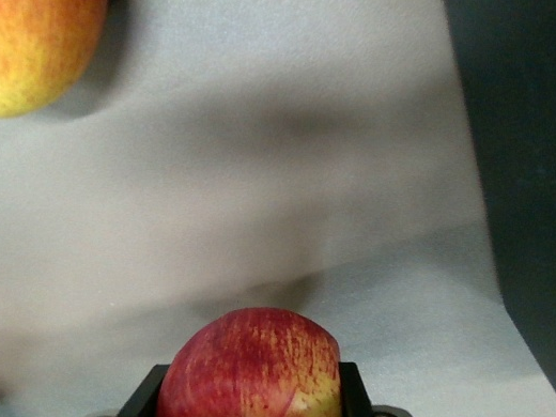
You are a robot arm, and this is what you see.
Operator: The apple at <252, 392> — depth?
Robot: approximately 0.122 m
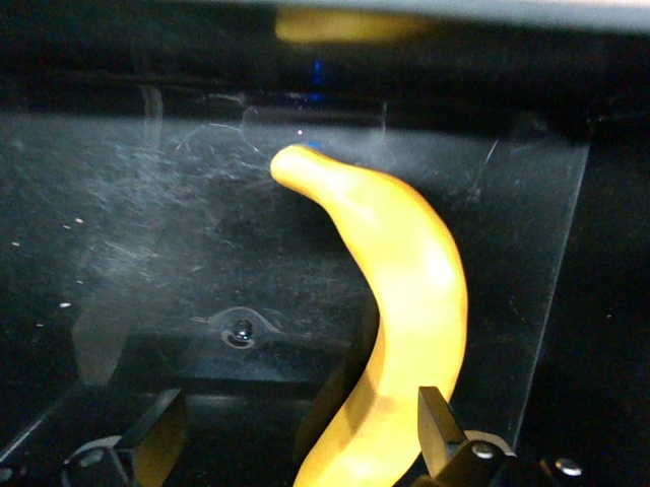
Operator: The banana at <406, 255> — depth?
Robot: approximately 0.152 m
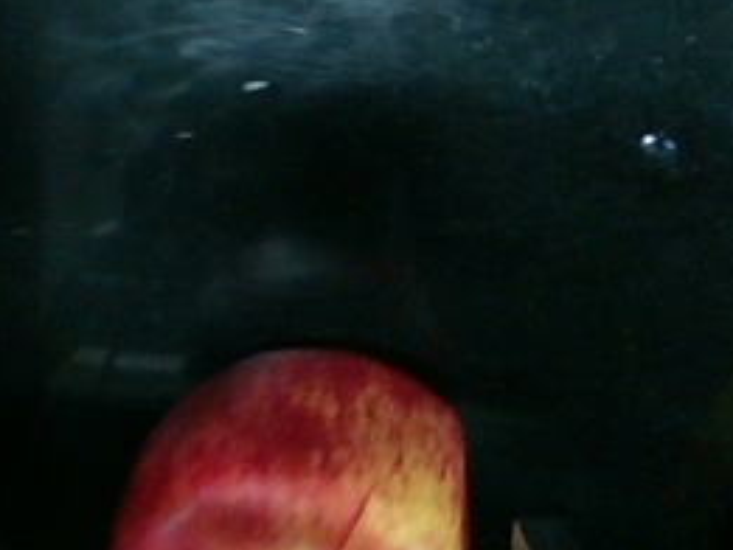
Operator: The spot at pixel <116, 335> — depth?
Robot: approximately 0.241 m
